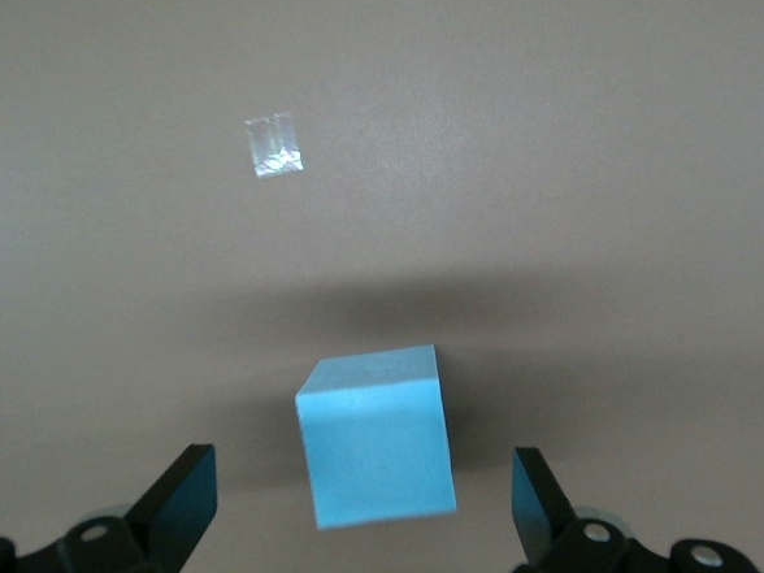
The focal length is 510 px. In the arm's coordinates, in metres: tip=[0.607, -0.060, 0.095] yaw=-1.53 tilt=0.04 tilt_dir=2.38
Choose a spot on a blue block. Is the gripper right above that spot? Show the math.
Blue block: pixel (372, 420)
Where the gripper would land: (372, 424)
Gap right in the picture ≈ 0.000 m
Gap up in the picture ≈ 0.001 m
Picture right, in the arm's axes = (cos(yaw), sin(yaw)) = (cos(-1.53), sin(-1.53)) = (0.041, -0.999)
Picture up, in the arm's axes = (-sin(yaw), cos(yaw)) = (0.999, 0.041)
Move = gap right × picture right + gap up × picture up = 0.000 × (0.041, -0.999) + 0.001 × (0.999, 0.041) = (0.001, 0.000) m
Goal = tip + move = (0.607, -0.060) + (0.001, 0.000) = (0.608, -0.060) m
Distance to move = √(0.001² + 0.000²) = 0.001 m
Lined up (within 0.02 m)? 0.001 < 0.02, so yes
